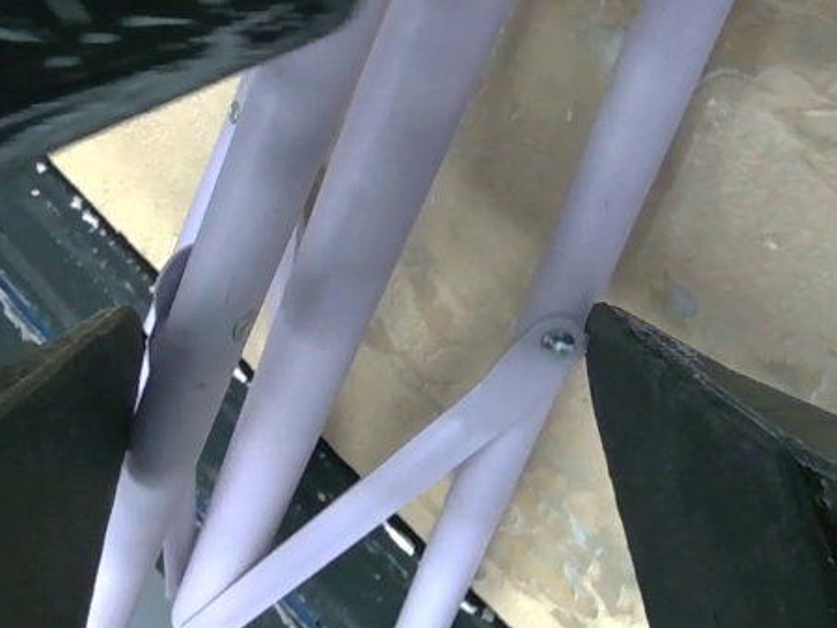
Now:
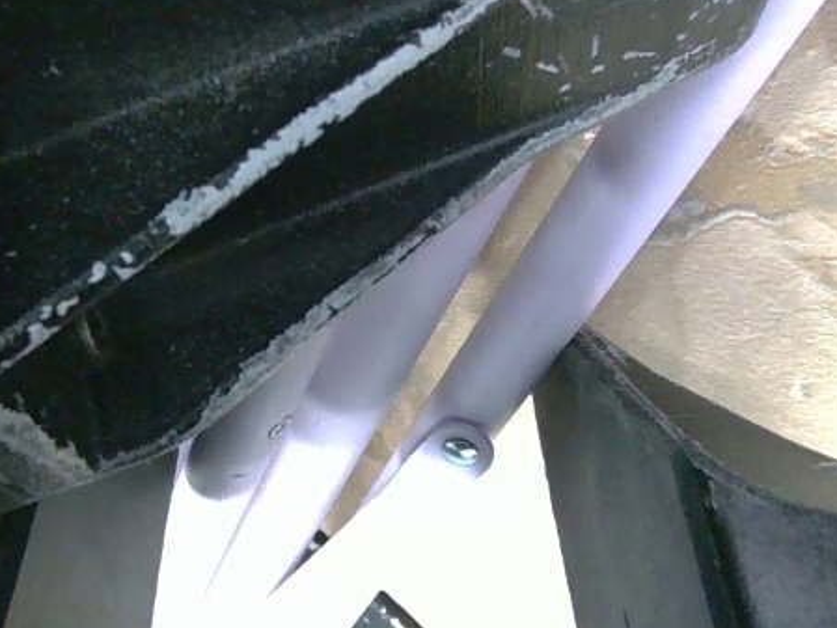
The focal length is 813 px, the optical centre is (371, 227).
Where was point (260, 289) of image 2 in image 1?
moved
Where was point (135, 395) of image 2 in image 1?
moved
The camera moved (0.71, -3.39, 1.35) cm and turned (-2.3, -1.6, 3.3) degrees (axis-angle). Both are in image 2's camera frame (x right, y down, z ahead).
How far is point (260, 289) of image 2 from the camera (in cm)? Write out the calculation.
Same point in image 1: it moved, so can't triangulate
Depth by eye: about 7.4 cm
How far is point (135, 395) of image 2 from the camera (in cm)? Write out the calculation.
Same point in image 1: it moved, so can't triangulate
Depth by eye: about 7.1 cm
